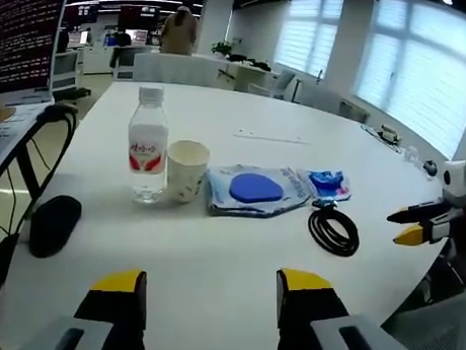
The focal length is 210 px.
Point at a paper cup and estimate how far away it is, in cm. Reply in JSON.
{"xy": [185, 169], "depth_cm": 29.1}
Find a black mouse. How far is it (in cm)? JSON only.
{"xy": [54, 226], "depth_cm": 21.9}
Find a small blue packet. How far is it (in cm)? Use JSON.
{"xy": [325, 183], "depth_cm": 43.8}
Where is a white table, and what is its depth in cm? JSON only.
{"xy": [215, 252], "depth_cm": 27.3}
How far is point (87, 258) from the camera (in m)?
0.220
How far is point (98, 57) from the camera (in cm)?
386.3
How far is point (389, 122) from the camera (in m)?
1.879
